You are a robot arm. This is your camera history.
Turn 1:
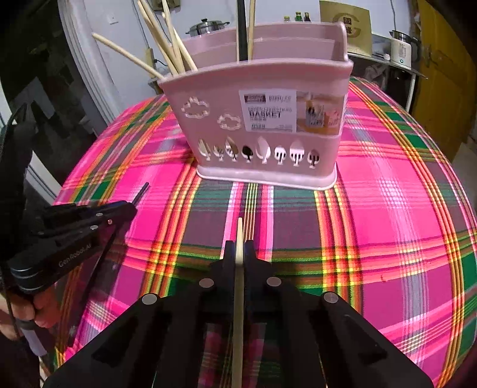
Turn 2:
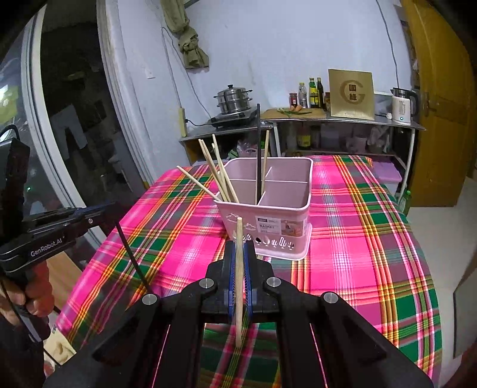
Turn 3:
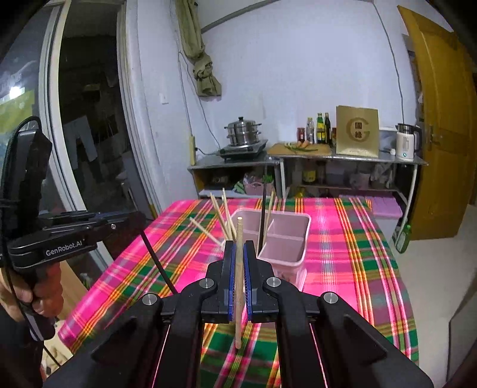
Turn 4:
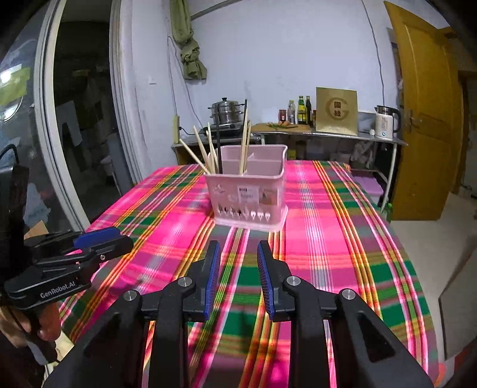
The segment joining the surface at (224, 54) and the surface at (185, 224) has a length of 171 centimeters.
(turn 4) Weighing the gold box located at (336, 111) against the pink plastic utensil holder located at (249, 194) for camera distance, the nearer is the pink plastic utensil holder.
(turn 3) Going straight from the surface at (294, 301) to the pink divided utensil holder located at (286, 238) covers 24 centimeters.
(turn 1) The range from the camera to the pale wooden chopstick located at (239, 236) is 13 centimeters.
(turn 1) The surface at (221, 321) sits 6 centimeters from the camera.
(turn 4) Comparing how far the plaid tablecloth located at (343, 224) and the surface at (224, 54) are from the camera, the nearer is the plaid tablecloth located at (343, 224).
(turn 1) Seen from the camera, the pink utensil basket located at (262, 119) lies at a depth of 12 centimeters.
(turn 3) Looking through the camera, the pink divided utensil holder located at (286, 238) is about 29 centimeters away.
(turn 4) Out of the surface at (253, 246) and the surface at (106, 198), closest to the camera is the surface at (253, 246).
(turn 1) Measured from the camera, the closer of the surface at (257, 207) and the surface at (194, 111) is the surface at (194, 111).
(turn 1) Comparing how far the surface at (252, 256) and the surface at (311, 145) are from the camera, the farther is the surface at (311, 145).
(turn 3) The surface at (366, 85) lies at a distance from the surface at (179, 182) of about 176 centimeters.
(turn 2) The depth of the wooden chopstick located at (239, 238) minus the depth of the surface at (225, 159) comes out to -136 centimeters.
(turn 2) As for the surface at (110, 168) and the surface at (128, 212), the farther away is the surface at (110, 168).
